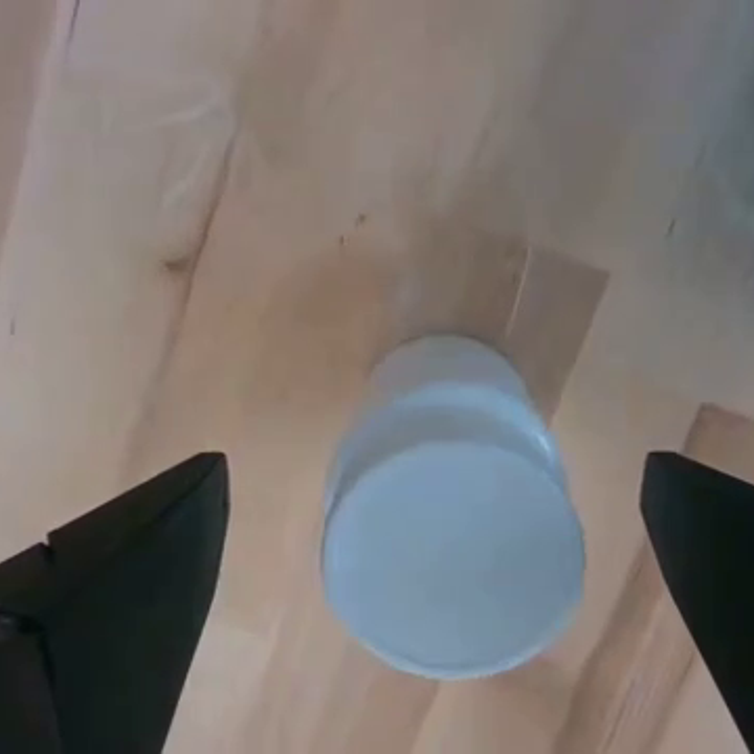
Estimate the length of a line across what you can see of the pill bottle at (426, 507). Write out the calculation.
Real span ≈ 3.2 cm
Edges: (325, 507), (572, 507)
Span in the image = 572 - 325 = 247 px
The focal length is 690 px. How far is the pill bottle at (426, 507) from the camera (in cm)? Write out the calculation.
Depth = focal length × real span / span in the image = 690 × 3.2 / 247 = 8.9 cm
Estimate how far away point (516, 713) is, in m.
0.172
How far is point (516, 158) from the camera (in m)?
0.144
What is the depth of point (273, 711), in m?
0.177
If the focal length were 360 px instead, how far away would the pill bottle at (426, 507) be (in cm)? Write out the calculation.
Depth = focal length × real span / span in the image = 360 × 3.2 / 247 = 4.7 cm
